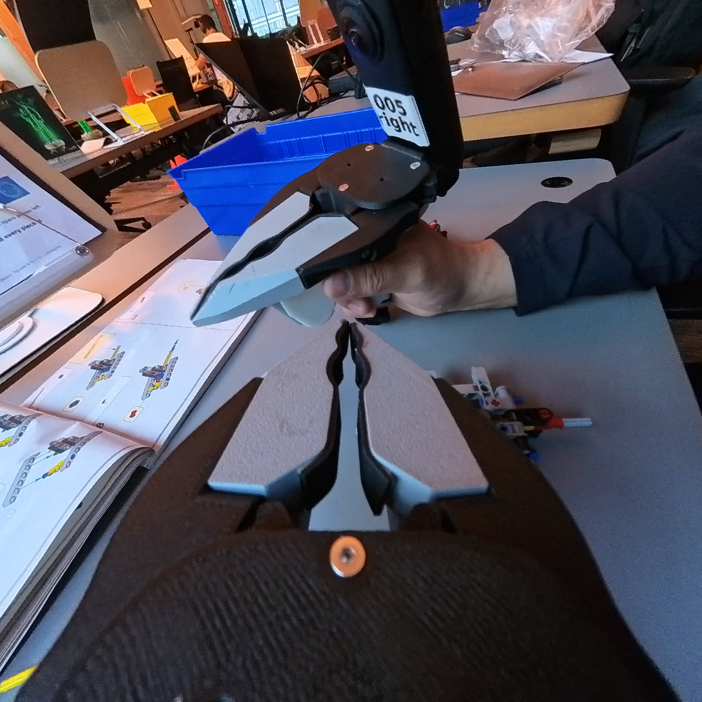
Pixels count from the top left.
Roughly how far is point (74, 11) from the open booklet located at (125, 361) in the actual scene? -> 1.881 meters.
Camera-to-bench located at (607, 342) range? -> 0.214 meters.
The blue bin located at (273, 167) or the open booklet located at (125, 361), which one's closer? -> The open booklet.
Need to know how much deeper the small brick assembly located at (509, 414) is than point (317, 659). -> 0.130 meters.
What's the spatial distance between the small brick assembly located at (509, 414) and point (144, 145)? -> 2.031 meters.
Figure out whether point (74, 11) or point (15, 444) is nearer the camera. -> Point (15, 444).
